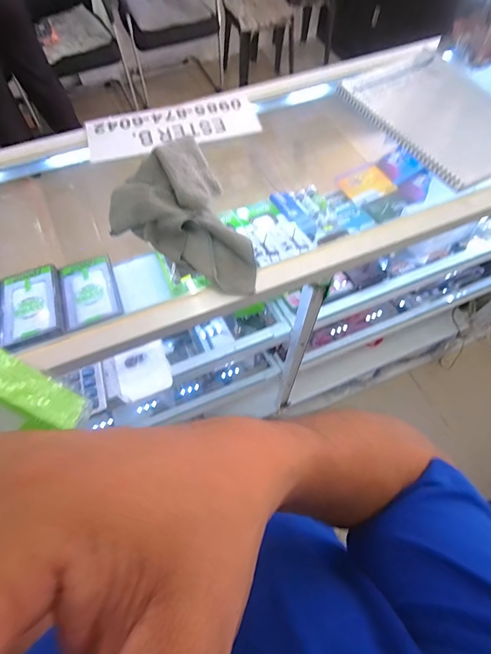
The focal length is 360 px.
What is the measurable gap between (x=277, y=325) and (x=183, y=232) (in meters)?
0.289

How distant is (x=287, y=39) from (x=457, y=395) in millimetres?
2373

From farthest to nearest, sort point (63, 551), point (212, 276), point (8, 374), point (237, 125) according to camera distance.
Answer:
point (237, 125) > point (212, 276) > point (8, 374) > point (63, 551)

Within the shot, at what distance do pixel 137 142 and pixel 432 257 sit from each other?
61.2 cm

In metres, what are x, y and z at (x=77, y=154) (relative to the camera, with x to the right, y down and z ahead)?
(-0.270, -0.277, 0.570)

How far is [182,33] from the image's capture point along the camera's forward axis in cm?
200.5

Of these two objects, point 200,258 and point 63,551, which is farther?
point 200,258

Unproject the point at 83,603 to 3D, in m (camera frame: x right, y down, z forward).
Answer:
(-0.033, 0.057, 0.073)

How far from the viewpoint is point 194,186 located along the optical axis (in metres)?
0.450

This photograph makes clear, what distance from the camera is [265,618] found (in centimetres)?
18.3

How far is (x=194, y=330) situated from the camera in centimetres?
100.6

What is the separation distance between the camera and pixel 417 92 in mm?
608

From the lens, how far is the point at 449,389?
1439mm

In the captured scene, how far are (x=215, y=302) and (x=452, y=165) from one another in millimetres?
445

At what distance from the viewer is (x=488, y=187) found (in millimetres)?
516

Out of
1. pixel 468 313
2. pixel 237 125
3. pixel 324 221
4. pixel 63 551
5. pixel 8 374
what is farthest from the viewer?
pixel 468 313

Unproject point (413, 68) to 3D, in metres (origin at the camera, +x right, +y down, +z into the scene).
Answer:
(0.309, -0.477, 0.653)

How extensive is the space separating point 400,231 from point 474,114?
0.894ft

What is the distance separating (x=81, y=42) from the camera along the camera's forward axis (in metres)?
1.767

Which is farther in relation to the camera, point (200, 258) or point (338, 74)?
point (338, 74)

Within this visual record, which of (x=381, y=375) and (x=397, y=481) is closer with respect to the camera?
(x=397, y=481)

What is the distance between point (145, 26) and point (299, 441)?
97.60 inches

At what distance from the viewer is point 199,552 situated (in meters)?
0.087
